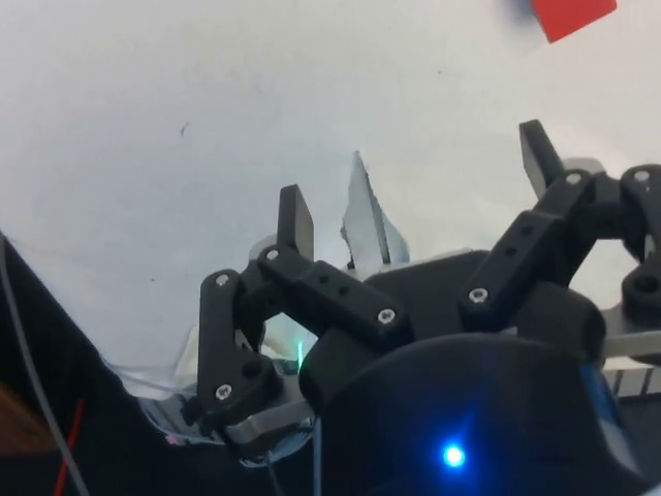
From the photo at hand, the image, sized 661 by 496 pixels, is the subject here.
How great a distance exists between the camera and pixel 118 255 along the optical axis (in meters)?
0.672

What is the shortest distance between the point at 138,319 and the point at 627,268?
1.834 ft

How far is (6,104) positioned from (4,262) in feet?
0.590

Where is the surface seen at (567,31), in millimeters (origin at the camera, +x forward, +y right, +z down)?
(444, 164, -159)

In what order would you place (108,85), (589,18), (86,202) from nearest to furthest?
1. (589,18)
2. (108,85)
3. (86,202)

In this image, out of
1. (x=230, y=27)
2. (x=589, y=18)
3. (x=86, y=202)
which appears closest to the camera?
(x=589, y=18)

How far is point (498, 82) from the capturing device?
1.719 ft

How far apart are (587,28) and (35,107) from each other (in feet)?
1.496

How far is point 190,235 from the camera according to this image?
64.9 centimetres

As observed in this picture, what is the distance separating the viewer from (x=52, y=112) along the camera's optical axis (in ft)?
1.784

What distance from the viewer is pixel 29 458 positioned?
107.1 cm

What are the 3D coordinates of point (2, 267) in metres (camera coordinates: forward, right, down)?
(0.636, -0.331, 0.008)

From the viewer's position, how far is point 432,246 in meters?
0.658

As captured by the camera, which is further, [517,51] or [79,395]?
[79,395]

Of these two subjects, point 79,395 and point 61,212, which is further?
point 79,395

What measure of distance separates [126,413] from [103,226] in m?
0.558

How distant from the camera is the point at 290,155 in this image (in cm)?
57.6

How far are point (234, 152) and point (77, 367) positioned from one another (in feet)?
2.426

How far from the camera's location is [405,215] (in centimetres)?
62.6

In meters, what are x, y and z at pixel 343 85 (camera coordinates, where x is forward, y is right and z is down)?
(0.525, 0.009, -0.145)

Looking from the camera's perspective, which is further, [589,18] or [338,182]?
[338,182]

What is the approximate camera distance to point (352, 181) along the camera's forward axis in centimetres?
59.7

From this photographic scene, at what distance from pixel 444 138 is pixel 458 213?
0.301 feet
